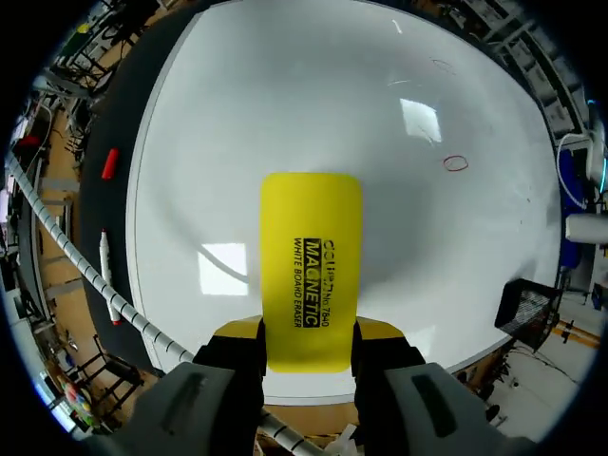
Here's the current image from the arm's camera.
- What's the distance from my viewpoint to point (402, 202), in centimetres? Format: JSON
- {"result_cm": 16.3}
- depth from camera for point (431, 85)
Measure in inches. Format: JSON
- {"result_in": 6.3}
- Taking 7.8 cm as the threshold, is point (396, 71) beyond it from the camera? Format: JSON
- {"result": true}
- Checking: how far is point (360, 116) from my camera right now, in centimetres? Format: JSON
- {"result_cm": 15.8}
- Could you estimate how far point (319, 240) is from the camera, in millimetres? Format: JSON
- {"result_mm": 85}
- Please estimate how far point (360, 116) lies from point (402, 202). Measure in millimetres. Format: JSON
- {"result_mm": 88}
